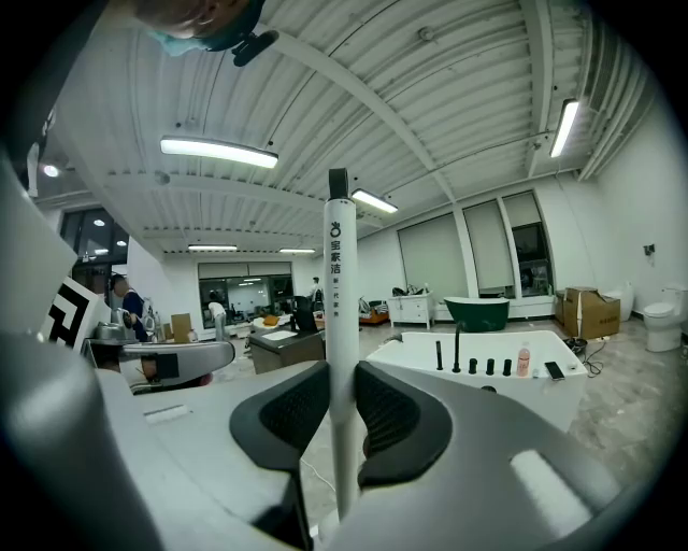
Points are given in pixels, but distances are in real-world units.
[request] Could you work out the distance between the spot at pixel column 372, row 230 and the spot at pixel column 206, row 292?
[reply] The distance is about 536 cm.
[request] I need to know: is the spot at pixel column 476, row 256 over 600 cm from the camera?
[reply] no
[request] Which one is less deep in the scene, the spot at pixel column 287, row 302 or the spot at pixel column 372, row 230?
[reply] The nearer one is the spot at pixel column 372, row 230.
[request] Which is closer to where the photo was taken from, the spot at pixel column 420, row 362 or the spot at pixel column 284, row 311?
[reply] The spot at pixel column 420, row 362, by the look of it.
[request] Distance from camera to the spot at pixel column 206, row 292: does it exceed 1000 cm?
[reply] no
